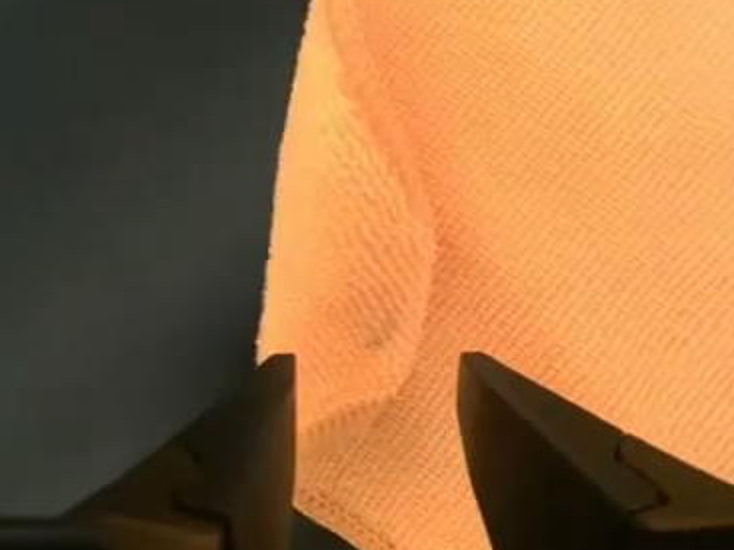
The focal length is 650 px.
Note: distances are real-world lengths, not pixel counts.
the spot at (647,227) ↔ the spot at (143,395) distance: 11.4 centimetres
nearer of the spot at (363,125) and the spot at (647,227): The spot at (363,125)
range to the spot at (457,211): 13.4 centimetres
